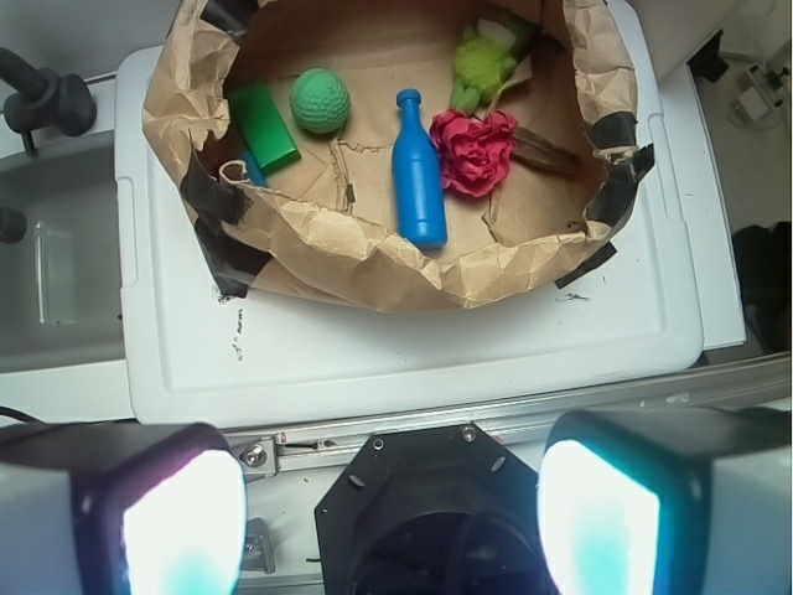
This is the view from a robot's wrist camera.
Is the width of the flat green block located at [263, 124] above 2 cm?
yes
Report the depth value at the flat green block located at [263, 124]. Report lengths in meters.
About 0.284 m.
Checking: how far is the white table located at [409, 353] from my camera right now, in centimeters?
The white table located at [409, 353] sits about 28.2 cm away.
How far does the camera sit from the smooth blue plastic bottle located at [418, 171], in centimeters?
Around 26.7 cm.
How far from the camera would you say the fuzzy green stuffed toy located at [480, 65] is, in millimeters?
Maybe 270 mm.
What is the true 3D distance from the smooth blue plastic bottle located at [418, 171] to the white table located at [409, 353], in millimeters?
About 122 mm apart.
